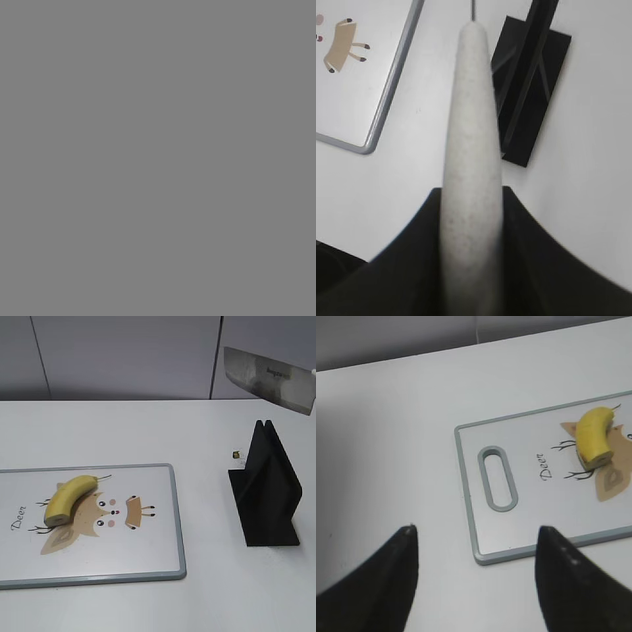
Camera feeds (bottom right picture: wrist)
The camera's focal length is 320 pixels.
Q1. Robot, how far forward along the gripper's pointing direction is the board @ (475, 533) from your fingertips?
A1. Estimated 0.219 m.

